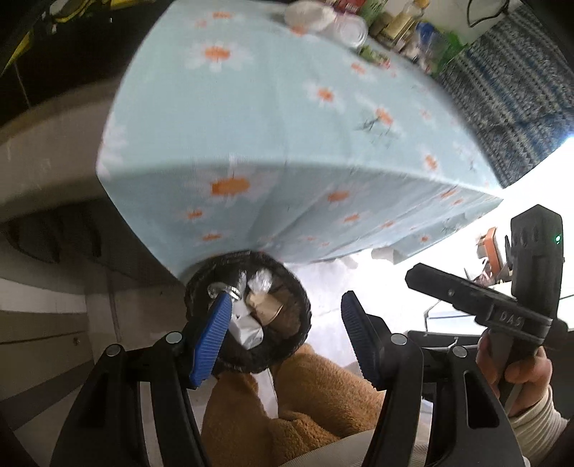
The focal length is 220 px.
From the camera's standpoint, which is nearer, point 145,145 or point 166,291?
point 145,145

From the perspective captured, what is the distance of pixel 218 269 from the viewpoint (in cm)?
41.8

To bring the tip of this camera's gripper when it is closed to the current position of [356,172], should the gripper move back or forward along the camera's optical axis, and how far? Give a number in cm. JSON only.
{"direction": "forward", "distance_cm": 2.6}

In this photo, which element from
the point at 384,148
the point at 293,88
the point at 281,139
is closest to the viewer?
the point at 281,139

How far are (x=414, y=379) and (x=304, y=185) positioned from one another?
14.4cm

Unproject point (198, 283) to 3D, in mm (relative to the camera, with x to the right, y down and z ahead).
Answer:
(-165, 80, 382)

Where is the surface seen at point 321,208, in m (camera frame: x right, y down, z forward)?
(0.035, -0.033, 0.228)

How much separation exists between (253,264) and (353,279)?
2.774 feet

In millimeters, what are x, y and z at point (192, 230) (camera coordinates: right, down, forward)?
(-95, -9, 206)

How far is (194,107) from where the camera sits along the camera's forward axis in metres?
0.11

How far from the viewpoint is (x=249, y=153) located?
116 millimetres

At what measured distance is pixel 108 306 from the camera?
2.183ft

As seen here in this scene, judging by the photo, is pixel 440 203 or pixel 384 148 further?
pixel 440 203

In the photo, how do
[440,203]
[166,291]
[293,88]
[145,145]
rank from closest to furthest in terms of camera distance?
[145,145] < [293,88] < [440,203] < [166,291]

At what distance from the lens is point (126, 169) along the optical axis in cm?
8.8

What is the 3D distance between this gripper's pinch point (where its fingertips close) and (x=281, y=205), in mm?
93

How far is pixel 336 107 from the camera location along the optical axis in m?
0.16

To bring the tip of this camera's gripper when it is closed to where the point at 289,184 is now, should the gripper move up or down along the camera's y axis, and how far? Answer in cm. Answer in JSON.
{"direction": "up", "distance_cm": 7.5}

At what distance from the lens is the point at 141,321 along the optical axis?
28.05 inches

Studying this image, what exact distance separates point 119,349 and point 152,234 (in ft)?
0.45

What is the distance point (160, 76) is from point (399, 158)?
0.21m

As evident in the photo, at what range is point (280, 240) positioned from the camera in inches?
13.90

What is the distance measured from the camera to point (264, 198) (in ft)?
0.57

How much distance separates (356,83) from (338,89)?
4.8 centimetres

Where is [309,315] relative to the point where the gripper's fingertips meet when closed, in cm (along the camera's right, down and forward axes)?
(4.5, 12.3, 31.8)

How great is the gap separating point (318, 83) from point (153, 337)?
0.96 m

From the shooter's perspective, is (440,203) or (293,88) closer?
(293,88)
